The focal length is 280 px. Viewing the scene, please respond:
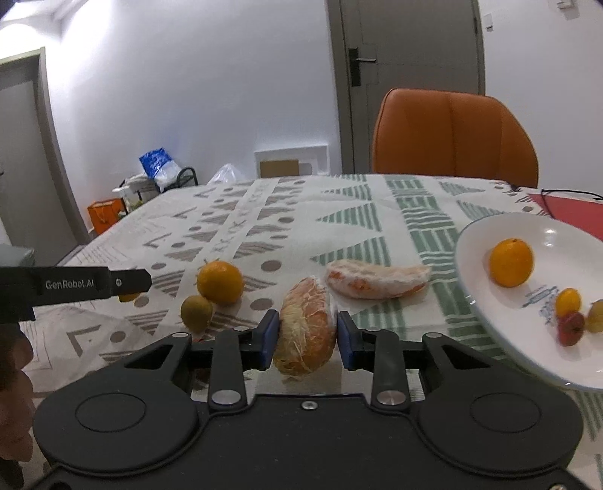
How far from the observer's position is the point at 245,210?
382mm

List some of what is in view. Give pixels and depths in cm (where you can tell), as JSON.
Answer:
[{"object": "red mat", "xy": [569, 213]}, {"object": "peeled pomelo wedge", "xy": [307, 332], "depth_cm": 11.9}, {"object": "orange chair", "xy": [454, 136], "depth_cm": 63.7}, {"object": "white plate", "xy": [486, 309]}, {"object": "small greenish fruit", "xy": [196, 313], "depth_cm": 19.5}]

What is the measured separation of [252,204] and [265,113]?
1.394 meters

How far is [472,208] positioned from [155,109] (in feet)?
6.747

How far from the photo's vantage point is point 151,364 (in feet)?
0.238

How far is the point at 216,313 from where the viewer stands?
21.8 centimetres

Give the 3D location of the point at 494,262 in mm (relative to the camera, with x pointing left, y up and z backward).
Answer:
(-151, -11, -195)

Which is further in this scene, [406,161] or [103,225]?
[103,225]

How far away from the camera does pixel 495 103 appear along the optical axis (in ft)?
1.909

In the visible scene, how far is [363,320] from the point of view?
19.6 centimetres

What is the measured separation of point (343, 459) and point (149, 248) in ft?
1.150

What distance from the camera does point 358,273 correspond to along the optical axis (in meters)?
0.212

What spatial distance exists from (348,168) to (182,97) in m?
1.209

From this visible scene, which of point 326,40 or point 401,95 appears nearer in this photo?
point 401,95

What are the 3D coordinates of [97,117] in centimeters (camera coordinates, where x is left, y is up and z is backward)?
(176.8, 108.9, -164.0)

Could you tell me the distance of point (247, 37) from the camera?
1295 millimetres

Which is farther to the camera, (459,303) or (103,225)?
(103,225)

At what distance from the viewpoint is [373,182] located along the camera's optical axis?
429 millimetres
